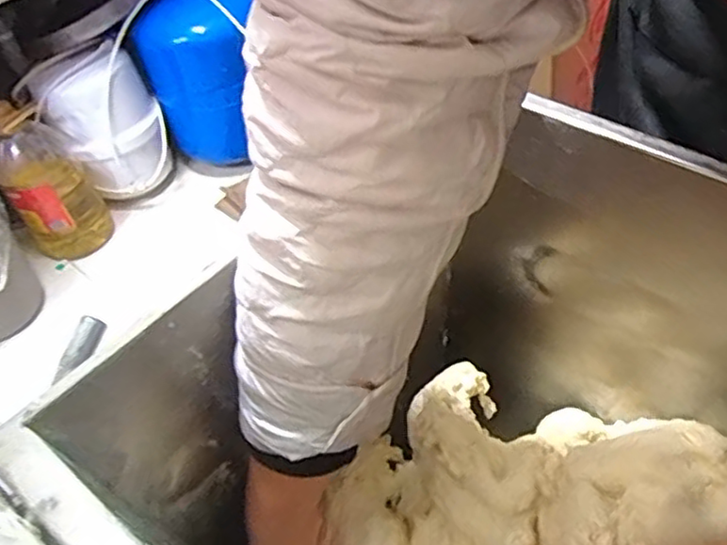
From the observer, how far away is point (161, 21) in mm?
1483

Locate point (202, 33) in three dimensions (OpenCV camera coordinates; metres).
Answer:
(-0.352, -0.532, 1.481)

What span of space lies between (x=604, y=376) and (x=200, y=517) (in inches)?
12.43

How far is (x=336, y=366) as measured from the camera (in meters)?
0.307

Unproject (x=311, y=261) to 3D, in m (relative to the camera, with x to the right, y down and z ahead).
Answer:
(-0.021, -0.005, 0.270)

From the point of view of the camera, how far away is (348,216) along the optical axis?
0.828 feet

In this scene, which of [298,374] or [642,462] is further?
[642,462]

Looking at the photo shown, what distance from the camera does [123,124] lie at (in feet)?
5.097

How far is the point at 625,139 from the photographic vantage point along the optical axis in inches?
14.32

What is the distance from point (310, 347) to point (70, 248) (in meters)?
1.421

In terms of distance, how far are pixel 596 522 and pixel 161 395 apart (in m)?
0.240

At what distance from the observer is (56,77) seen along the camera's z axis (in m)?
1.457

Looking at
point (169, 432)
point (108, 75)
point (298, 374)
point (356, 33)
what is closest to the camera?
point (356, 33)

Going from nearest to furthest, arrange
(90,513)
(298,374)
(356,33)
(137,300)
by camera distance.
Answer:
(356,33) → (90,513) → (298,374) → (137,300)

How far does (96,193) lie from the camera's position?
1.588 meters

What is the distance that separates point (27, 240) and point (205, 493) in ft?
4.137

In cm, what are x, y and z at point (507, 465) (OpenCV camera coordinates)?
(9.4, 12.5, 41.4)

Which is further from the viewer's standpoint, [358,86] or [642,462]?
[642,462]

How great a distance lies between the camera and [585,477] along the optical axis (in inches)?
14.73

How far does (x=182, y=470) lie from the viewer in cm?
38.0

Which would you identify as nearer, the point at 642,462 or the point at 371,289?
the point at 371,289

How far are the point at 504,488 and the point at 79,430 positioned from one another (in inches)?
9.83

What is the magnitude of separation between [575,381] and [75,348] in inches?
14.83
